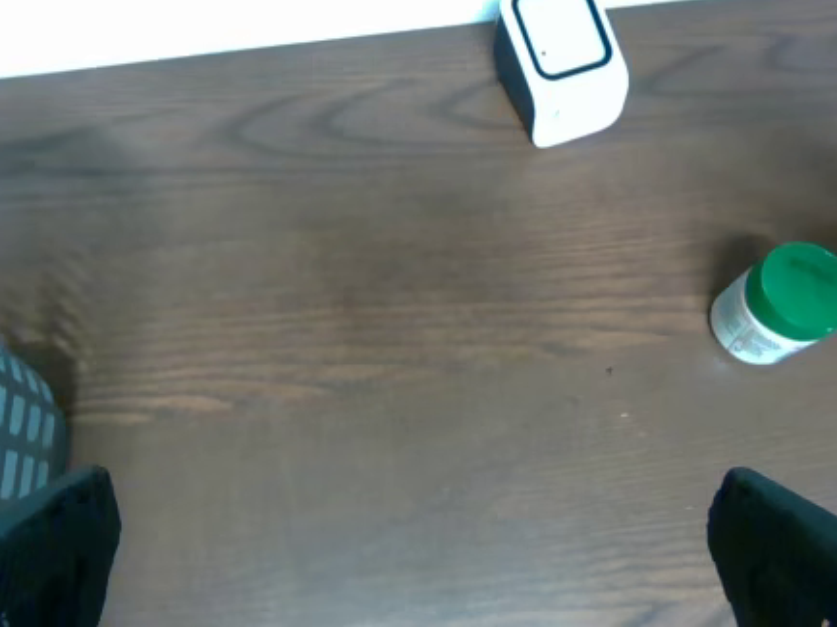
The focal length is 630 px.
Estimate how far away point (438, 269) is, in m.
0.52
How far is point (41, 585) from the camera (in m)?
0.08
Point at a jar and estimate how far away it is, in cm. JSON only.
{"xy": [787, 301], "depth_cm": 42.1}
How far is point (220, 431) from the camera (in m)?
0.47
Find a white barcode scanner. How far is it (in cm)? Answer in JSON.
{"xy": [562, 66], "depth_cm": 52.4}
